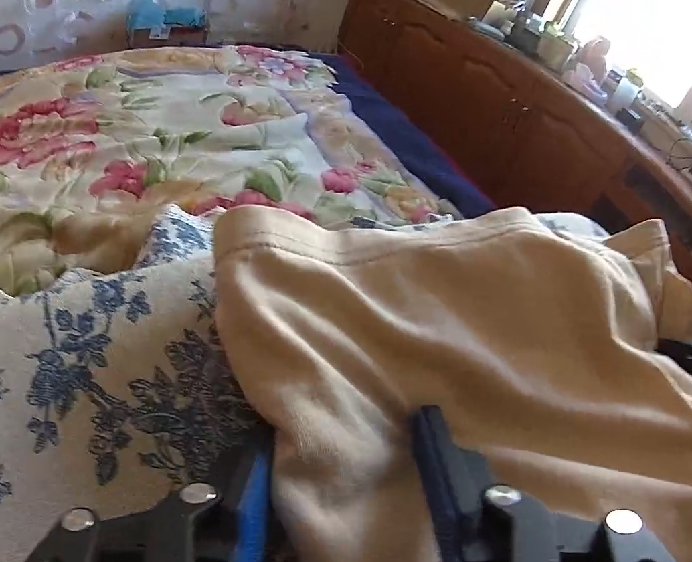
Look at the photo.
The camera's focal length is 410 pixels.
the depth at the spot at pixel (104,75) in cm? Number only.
73.2
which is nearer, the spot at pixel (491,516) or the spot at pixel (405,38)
spot at pixel (491,516)
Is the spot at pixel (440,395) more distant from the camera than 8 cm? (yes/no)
yes
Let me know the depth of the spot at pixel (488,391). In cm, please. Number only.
12.7
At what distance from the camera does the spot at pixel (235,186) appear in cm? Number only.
57.7
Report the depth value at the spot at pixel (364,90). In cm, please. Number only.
105.8
